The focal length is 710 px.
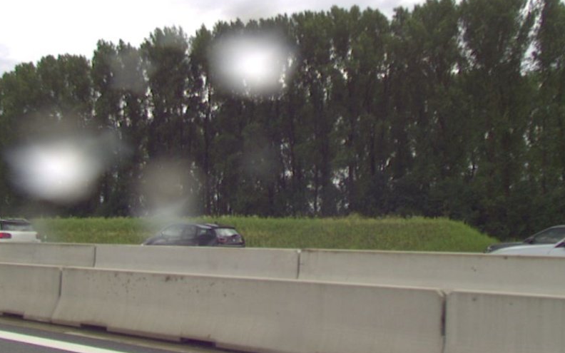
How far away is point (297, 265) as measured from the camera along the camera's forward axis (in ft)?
43.0

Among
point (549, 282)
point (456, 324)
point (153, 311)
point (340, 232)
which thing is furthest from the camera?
point (340, 232)

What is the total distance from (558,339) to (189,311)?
14.1 feet

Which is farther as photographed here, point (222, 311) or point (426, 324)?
point (222, 311)

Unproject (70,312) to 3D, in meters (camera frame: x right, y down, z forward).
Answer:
(-3.02, 1.89, 9.87)

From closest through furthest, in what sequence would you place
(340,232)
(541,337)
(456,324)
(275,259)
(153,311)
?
(541,337) → (456,324) → (153,311) → (275,259) → (340,232)

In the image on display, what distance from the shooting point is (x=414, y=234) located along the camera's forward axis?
49133 millimetres

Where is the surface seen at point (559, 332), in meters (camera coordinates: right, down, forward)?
(2.29, 1.27, 6.07)

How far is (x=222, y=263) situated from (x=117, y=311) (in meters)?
4.98

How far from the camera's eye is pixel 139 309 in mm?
9181

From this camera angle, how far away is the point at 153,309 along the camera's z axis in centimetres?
898

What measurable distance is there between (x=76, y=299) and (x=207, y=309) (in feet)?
8.52

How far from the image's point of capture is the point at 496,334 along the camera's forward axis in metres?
6.36

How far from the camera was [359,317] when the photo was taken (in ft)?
23.5

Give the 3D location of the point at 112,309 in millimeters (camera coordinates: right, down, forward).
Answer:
(-2313, 1760, 9437)

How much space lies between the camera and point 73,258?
17.2 meters

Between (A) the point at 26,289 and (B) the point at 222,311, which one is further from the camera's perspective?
(A) the point at 26,289

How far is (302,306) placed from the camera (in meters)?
7.60

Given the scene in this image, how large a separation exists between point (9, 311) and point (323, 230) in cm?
4434

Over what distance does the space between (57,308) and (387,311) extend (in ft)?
17.6

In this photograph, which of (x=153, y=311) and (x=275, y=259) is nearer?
(x=153, y=311)

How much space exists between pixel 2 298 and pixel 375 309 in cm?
680

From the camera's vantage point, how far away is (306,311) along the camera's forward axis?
7584mm
